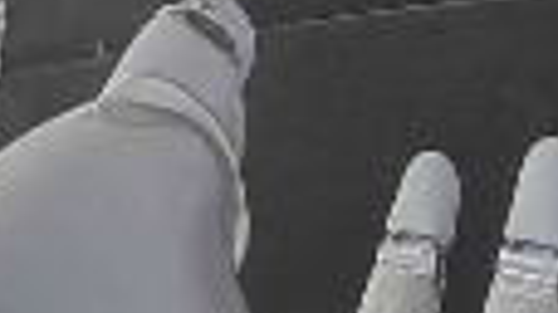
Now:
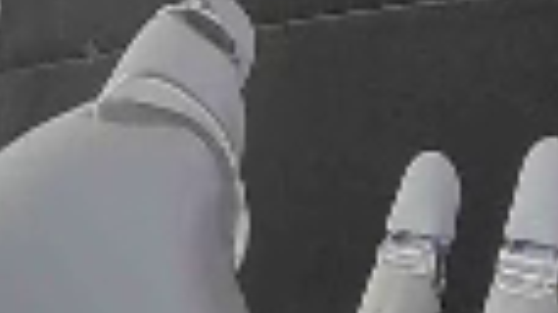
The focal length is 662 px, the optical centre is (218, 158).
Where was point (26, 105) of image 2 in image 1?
[31, 104]
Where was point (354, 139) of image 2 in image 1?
[357, 140]
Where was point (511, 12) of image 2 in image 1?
[519, 14]
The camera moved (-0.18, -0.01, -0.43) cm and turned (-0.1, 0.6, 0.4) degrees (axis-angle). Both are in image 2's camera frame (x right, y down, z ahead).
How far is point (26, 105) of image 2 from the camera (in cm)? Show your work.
In image 1: (31, 104)
Lens distortion: too large to triangulate
Depth by eye ≈ 120.2 cm
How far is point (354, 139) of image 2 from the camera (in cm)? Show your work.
In image 1: (357, 140)
Lens distortion: small
With the camera's turn undone = (357, 140) rotated by (0.1, -0.6, -0.4) degrees = (350, 138)
Disparity in x = 350 − 354 = -4 px, too small to triangulate
Depth by eye ≈ 74.7 cm
